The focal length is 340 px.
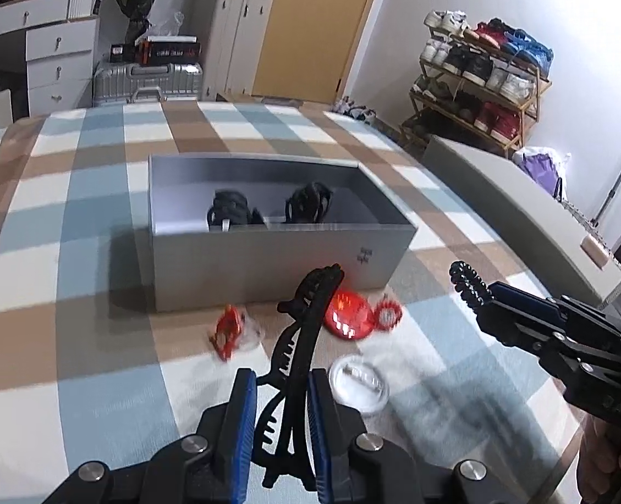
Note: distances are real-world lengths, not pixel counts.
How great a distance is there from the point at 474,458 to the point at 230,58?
5.771 feet

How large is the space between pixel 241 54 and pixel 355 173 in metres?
1.53

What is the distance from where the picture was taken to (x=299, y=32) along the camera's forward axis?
1.99 metres

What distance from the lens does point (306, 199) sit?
26.0cm

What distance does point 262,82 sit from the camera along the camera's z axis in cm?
215.0

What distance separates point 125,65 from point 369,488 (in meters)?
1.54

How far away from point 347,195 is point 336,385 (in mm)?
181

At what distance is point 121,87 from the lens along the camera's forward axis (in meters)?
1.13

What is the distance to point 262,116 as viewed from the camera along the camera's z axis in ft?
1.77

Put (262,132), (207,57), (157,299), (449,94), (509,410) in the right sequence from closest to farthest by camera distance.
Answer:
(157,299) → (509,410) → (262,132) → (207,57) → (449,94)

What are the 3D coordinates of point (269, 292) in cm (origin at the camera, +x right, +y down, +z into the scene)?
(-2.8, 2.7, 22.5)

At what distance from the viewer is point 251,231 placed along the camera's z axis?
183 millimetres

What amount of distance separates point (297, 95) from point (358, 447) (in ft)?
8.48

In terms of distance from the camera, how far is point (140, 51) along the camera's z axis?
43.91 inches

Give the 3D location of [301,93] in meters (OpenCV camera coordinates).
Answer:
(-0.044, -1.195, 2.343)

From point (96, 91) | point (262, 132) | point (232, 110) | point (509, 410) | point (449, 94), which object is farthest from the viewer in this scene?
point (449, 94)

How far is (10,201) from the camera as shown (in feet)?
0.76

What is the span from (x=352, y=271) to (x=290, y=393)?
0.14 meters

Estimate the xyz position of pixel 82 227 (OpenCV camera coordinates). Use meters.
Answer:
(-0.187, -0.026, 0.234)

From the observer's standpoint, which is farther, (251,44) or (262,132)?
(251,44)

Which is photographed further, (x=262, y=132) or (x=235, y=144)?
(x=262, y=132)

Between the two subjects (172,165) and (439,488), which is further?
(172,165)

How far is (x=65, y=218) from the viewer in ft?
0.78
